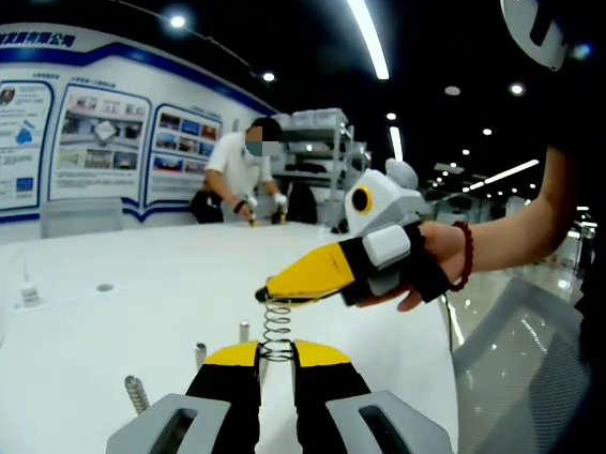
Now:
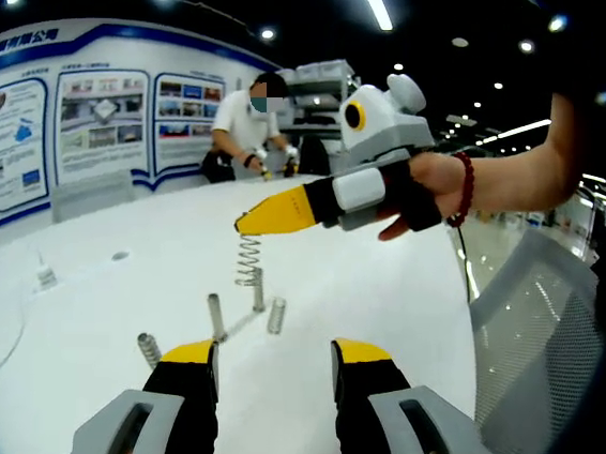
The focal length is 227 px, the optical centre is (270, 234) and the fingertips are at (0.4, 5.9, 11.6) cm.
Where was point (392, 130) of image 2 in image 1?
[397, 202]
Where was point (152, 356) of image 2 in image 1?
[138, 398]
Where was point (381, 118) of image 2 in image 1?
[386, 196]
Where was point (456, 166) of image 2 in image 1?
[457, 235]
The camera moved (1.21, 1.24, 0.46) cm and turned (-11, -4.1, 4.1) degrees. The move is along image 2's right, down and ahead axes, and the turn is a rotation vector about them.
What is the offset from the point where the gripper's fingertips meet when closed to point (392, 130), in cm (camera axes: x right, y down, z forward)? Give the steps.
In image 1: (397, 202)
Lens distortion: too large to triangulate
Depth: about 13.9 cm
Right of the camera: about 9.1 cm
Down from the camera: about -7.8 cm
Offset = (right, down, depth) - fingertips = (9.1, -7.8, 13.9) - (0.4, 5.9, 11.6) = (8.7, -13.7, 2.3) cm
If I closed now, would that point be between the fingertips? no
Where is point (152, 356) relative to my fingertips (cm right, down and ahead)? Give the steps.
In image 1: (138, 398)
Lens distortion: too large to triangulate
Depth: about 14.9 cm
Right of the camera: about -9.7 cm
Down from the camera: about 10.0 cm
Offset = (right, down, depth) - fingertips = (-9.7, 10.0, 14.9) - (0.4, 5.9, 11.6) = (-10.1, 4.1, 3.3) cm
If I closed now, would that point be between the fingertips? no
